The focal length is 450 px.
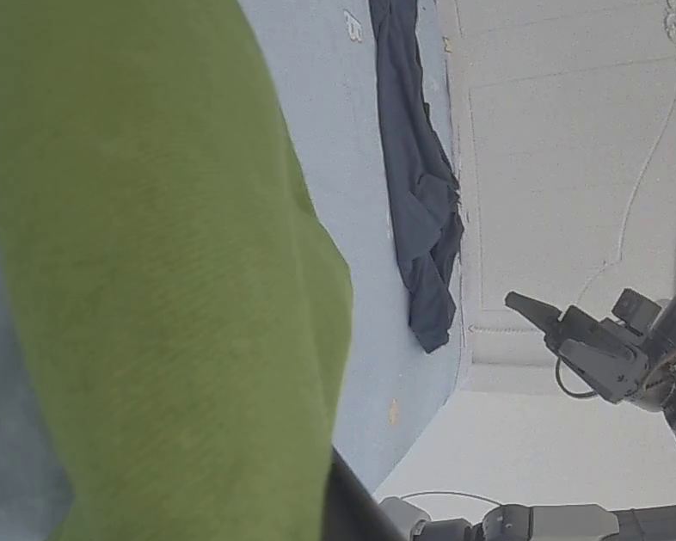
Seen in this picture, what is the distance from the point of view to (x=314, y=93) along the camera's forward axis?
1.290 feet

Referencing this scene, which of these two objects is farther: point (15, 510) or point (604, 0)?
point (604, 0)

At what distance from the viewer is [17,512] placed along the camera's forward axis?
15.9 centimetres

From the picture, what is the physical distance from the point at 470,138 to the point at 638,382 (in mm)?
729

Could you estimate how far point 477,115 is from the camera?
3.158 feet

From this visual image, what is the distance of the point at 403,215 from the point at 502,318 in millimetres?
502

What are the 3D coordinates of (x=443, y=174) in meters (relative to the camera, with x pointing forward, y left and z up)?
(0.695, -0.169, 0.147)

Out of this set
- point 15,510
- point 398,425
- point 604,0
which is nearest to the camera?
point 15,510

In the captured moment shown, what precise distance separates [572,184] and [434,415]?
0.536m

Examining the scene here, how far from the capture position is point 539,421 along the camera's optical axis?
0.935 m

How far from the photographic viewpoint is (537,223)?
0.925 m

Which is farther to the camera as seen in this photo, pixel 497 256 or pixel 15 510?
pixel 497 256

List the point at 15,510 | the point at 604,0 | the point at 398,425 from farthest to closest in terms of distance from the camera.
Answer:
the point at 604,0, the point at 398,425, the point at 15,510

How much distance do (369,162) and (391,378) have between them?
0.276 meters

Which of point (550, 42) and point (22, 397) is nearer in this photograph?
point (22, 397)

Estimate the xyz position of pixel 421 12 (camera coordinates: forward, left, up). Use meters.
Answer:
(0.809, -0.188, 0.510)

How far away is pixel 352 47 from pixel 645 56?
736 millimetres

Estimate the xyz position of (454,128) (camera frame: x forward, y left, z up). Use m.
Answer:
(0.975, -0.271, 0.311)

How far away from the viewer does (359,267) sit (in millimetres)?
483

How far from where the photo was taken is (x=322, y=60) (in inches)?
16.03

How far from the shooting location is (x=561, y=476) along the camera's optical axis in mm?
919

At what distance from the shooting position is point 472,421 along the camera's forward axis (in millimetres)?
995

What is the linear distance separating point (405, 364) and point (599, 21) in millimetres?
832
